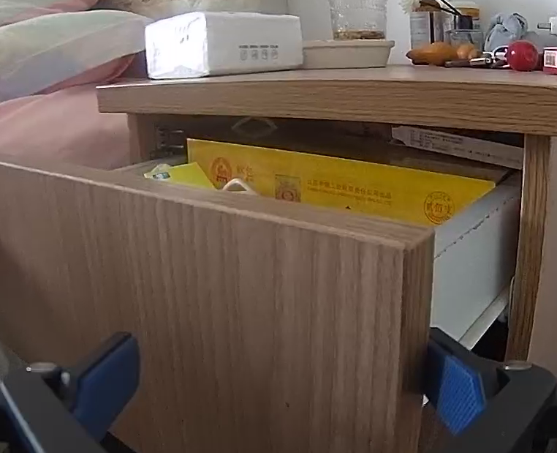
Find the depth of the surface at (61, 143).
56.3 cm.
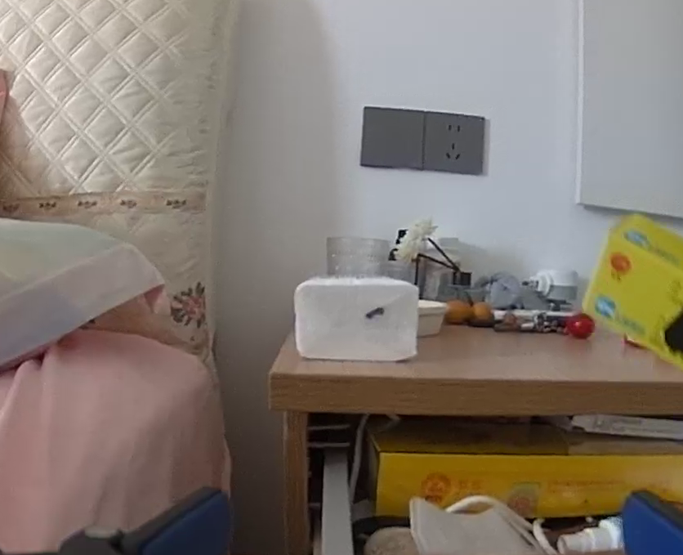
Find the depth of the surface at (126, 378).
48.1 cm.
